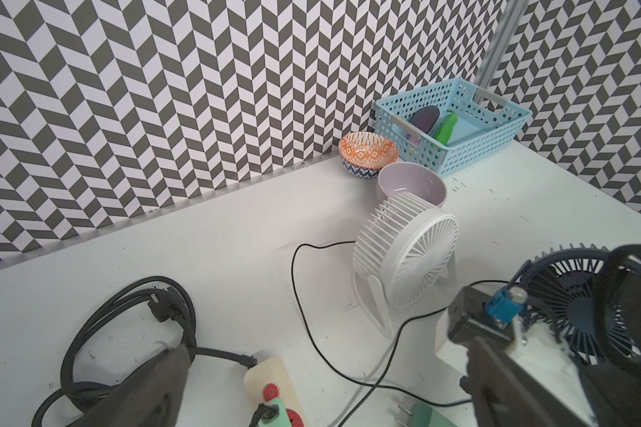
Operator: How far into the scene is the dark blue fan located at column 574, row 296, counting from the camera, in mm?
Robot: Around 304 millimetres.
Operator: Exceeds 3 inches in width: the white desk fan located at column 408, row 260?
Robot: Yes.
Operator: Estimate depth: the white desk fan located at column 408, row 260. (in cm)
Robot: Around 30.1 centimetres.
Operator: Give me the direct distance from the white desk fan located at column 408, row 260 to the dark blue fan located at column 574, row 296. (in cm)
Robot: Around 19.0 centimetres.
